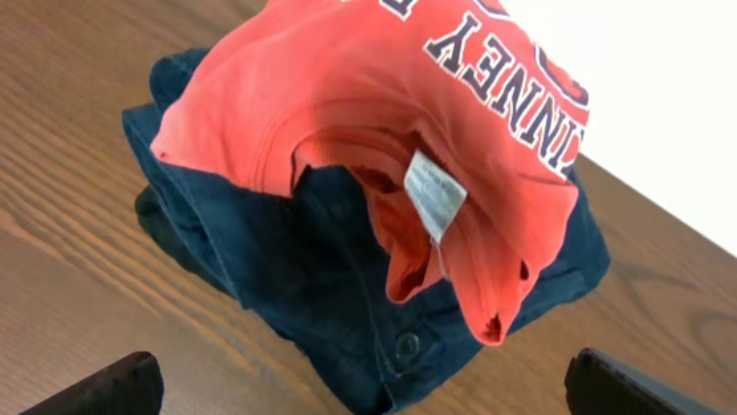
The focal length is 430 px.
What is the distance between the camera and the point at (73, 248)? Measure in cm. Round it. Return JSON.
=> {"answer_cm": 30}
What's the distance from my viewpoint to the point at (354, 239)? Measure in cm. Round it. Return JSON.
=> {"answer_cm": 24}
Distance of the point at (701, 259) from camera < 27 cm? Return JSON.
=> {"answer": false}
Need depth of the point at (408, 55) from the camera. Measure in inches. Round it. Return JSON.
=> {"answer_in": 8}
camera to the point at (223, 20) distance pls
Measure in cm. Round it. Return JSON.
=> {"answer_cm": 40}
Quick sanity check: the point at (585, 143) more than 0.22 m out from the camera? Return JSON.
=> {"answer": true}
